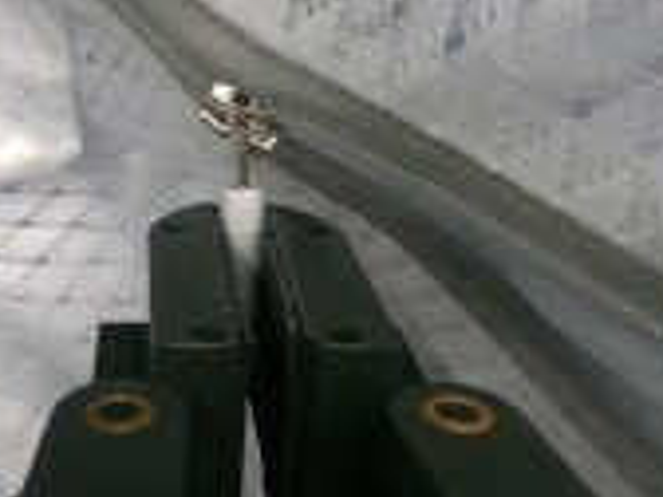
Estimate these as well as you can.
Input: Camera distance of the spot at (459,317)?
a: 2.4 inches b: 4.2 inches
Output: b
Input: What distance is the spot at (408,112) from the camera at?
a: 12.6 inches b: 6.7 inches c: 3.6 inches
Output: c
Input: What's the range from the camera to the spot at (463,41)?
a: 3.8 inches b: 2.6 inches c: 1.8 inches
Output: a
